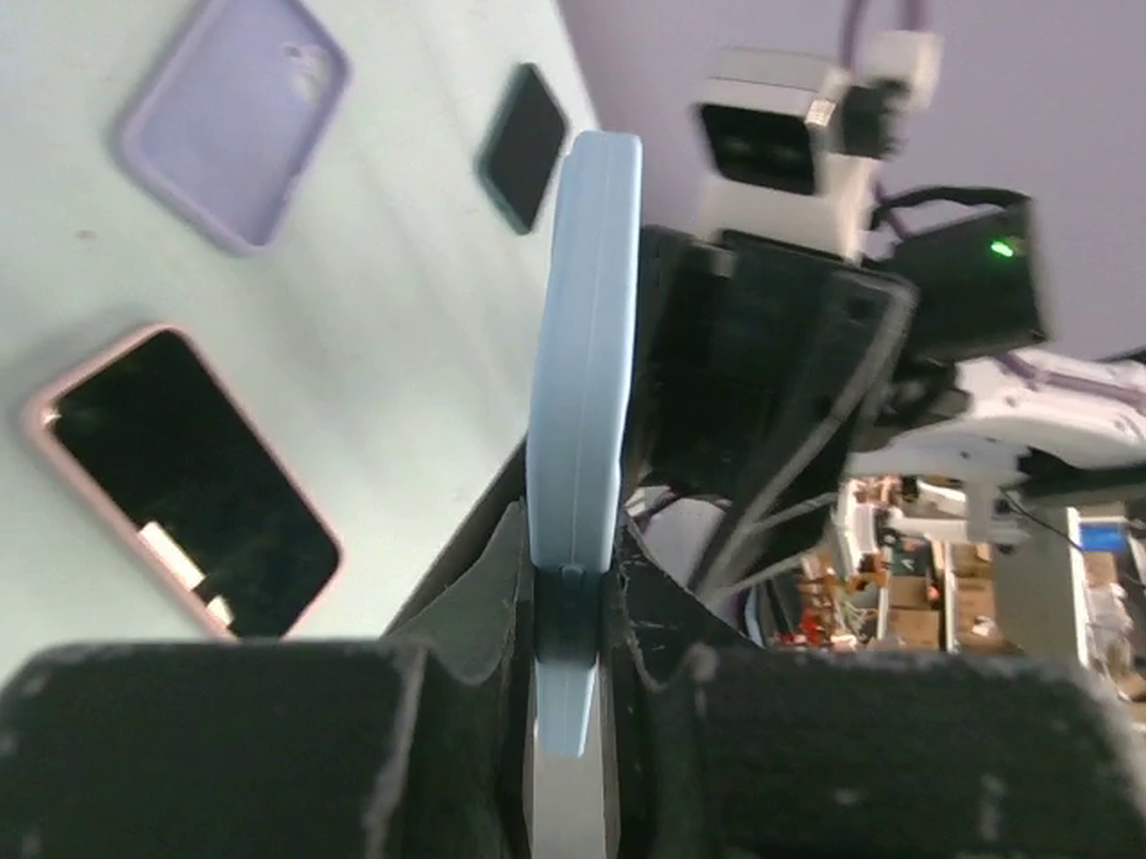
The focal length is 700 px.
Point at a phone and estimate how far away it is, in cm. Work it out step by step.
Pixel: (140, 428)
Edges: (91, 362), (289, 628)
Size in pixels = sqrt((289 - 91)^2 + (628 - 362)^2) = 332 px
Real size: about 14.7 cm
Depth = focal length * real size / size in pixels = 700 * 14.7 / 332 = 31.0 cm
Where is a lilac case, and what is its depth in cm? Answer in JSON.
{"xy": [221, 138], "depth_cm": 33.4}
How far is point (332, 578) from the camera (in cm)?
36.2
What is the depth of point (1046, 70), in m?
0.57
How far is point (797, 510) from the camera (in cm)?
24.7
